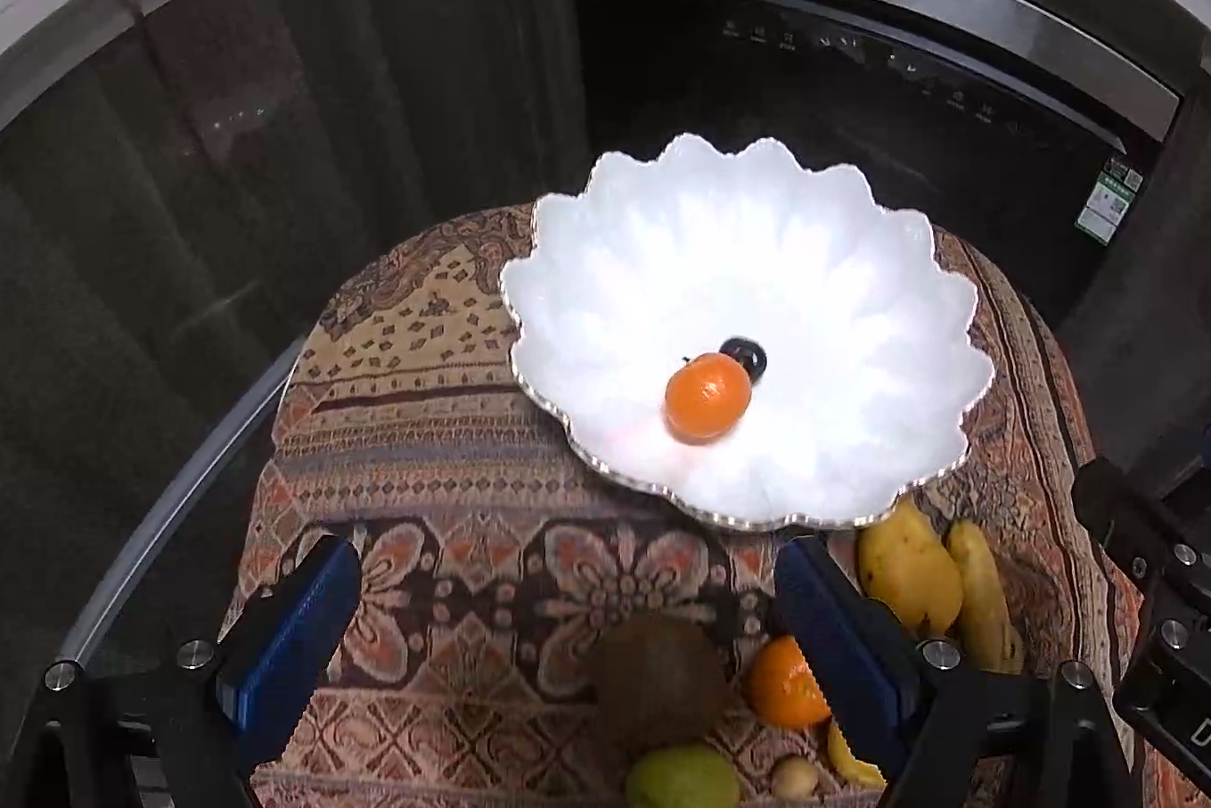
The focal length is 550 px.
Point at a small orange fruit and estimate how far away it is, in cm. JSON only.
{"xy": [709, 393], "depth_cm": 27.0}
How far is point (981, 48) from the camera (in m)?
0.281
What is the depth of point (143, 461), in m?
0.338
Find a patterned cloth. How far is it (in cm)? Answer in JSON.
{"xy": [442, 792], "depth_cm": 20.5}
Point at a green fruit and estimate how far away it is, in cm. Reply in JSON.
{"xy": [680, 792], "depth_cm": 16.9}
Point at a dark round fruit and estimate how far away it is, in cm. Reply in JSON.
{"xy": [749, 353], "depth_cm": 29.7}
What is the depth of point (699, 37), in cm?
43.3
